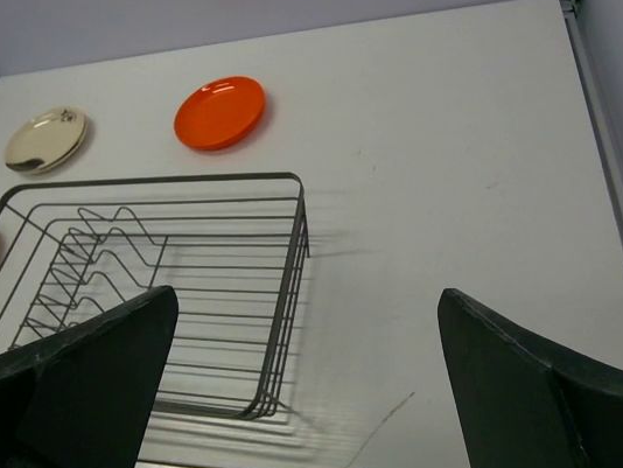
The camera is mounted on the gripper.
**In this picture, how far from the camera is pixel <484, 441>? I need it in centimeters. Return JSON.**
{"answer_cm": 10.5}

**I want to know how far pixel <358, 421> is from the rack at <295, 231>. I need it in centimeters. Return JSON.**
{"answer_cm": 20.1}

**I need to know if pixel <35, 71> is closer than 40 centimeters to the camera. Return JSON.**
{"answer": false}

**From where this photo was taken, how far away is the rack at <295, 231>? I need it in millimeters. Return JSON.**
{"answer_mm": 489}

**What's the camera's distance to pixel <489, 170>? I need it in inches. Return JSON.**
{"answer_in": 21.8}

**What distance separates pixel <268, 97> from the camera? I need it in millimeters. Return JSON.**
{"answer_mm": 730}

